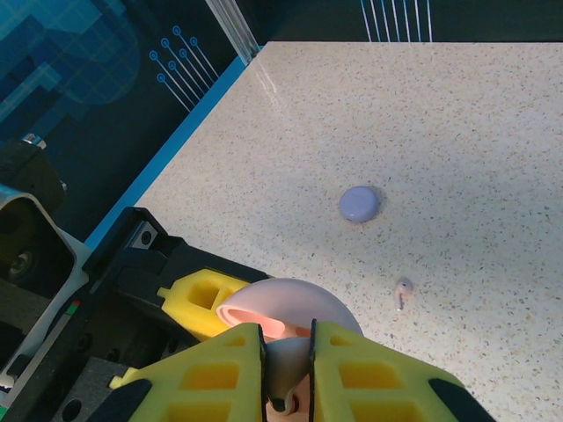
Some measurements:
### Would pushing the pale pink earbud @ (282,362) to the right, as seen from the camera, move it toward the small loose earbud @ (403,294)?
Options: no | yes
yes

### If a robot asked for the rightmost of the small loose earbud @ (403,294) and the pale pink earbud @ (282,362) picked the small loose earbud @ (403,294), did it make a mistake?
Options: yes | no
no

